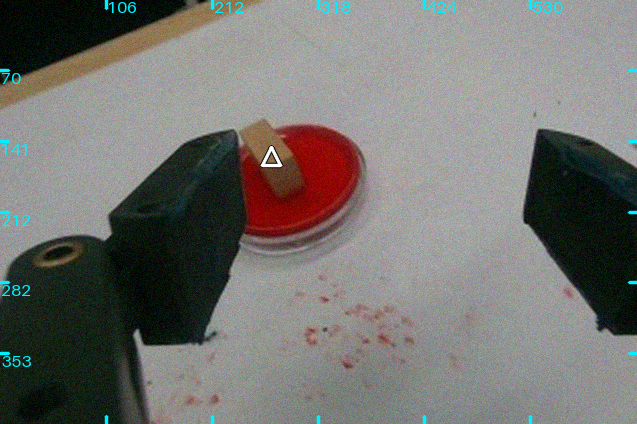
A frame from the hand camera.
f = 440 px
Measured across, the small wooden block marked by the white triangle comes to 17 millimetres.
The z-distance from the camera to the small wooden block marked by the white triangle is 199 millimetres.
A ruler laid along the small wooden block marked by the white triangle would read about 40 millimetres.
